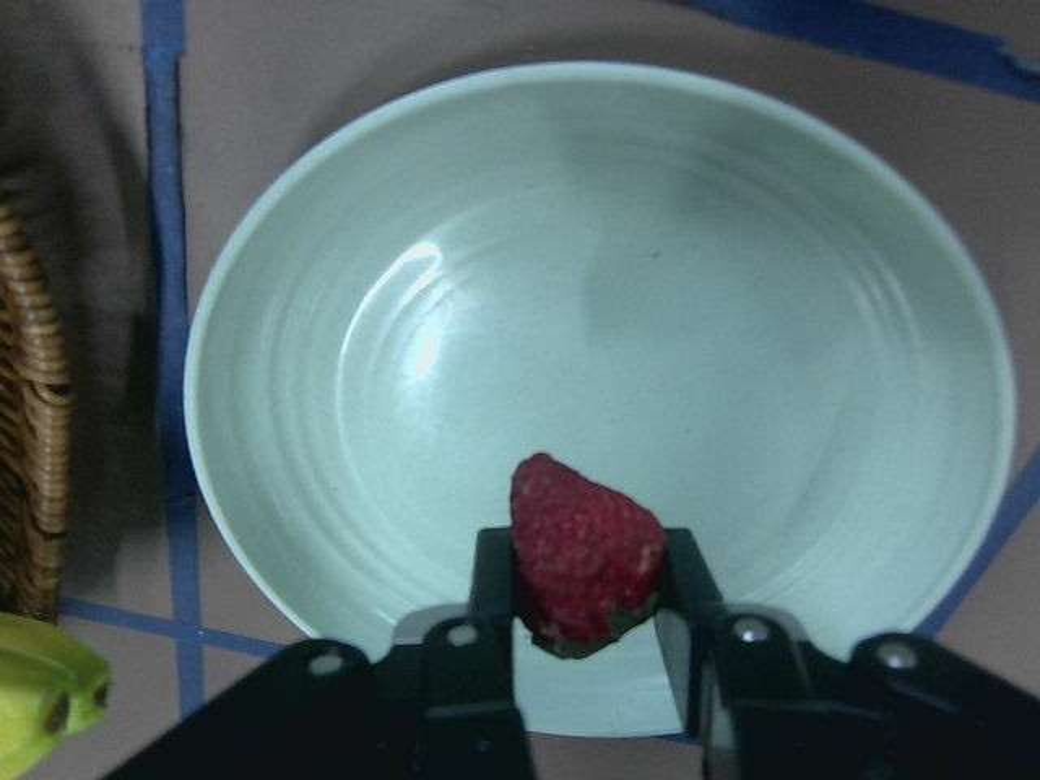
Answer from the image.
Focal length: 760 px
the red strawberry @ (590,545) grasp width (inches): 1.0
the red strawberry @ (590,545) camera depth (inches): 5.1
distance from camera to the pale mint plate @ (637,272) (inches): 7.0
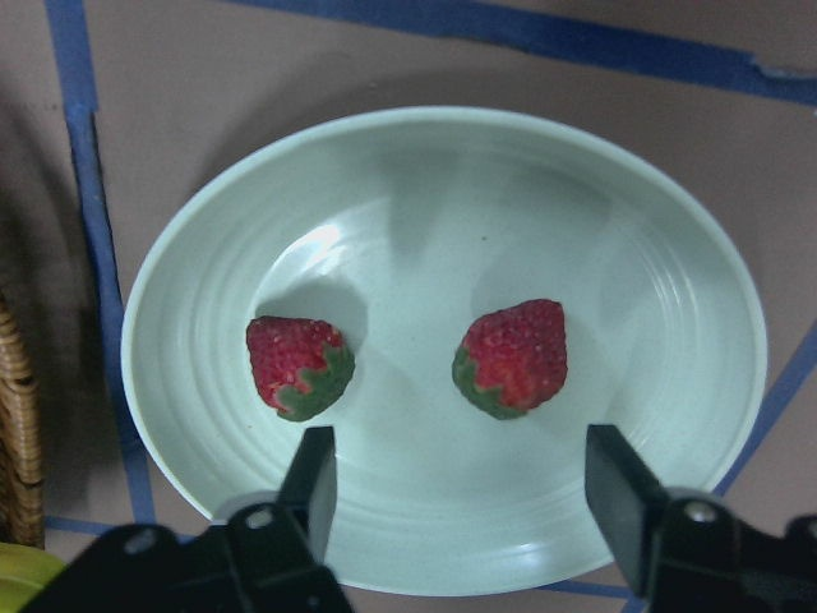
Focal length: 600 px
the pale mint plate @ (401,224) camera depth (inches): 6.7
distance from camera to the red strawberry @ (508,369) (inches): 6.9
